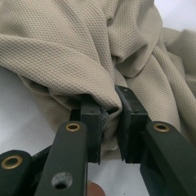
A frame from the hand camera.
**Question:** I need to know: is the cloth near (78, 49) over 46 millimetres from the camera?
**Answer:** Yep

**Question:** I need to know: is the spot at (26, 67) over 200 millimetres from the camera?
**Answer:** Nope

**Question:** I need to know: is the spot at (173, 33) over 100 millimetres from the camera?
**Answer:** Yep

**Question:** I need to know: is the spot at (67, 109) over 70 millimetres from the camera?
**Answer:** Yep

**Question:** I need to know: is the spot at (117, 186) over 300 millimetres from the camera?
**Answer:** Nope

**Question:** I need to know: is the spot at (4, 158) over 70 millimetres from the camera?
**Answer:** Nope

